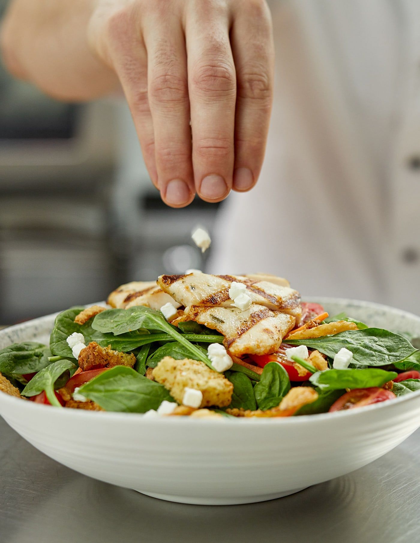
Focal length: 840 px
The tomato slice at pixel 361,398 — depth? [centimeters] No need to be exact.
38 centimeters
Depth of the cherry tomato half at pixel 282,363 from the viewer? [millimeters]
404 millimeters
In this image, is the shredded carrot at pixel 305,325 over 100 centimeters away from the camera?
no
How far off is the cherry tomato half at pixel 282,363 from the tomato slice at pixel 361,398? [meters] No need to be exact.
0.04 meters
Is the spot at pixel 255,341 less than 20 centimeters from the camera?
no
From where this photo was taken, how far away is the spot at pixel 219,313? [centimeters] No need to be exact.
42 centimeters
